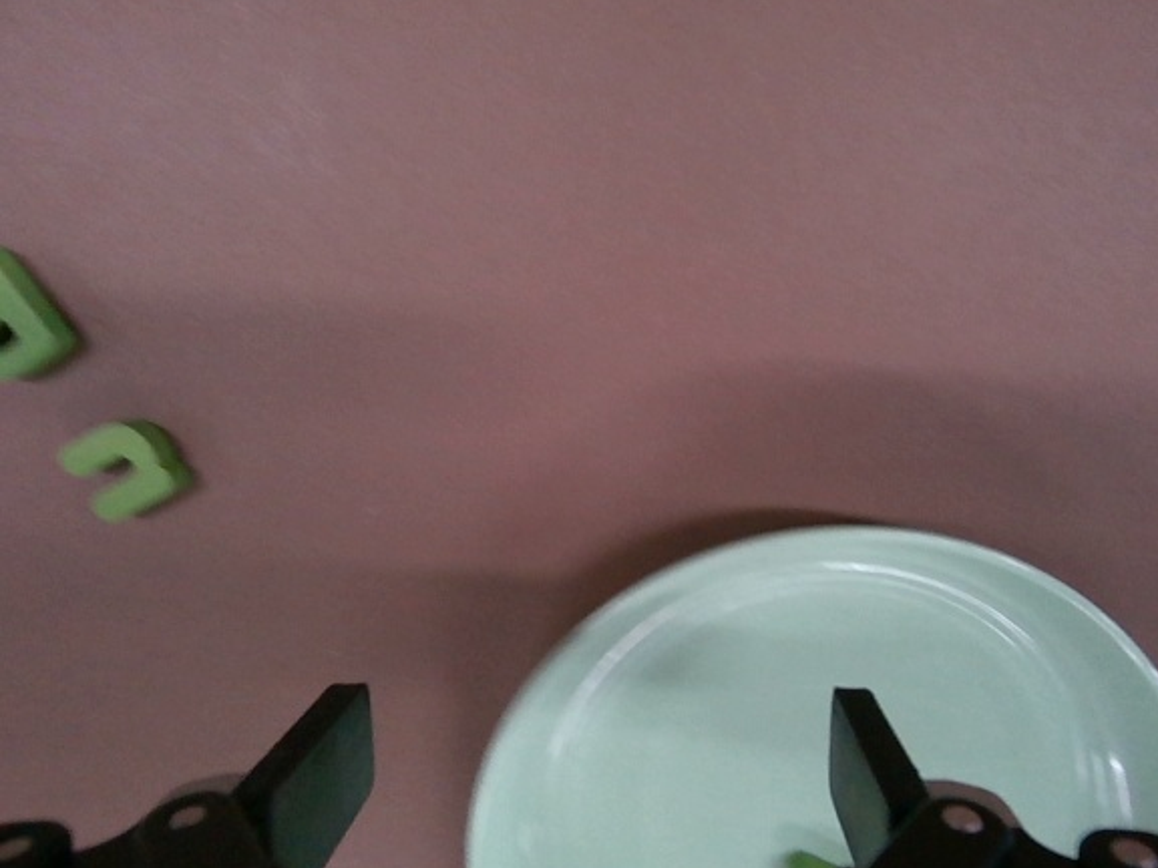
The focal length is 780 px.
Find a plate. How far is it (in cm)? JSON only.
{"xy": [654, 774], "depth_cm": 22.8}
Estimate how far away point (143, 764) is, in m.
0.234
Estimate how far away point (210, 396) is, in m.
0.210
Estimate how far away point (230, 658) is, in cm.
22.6
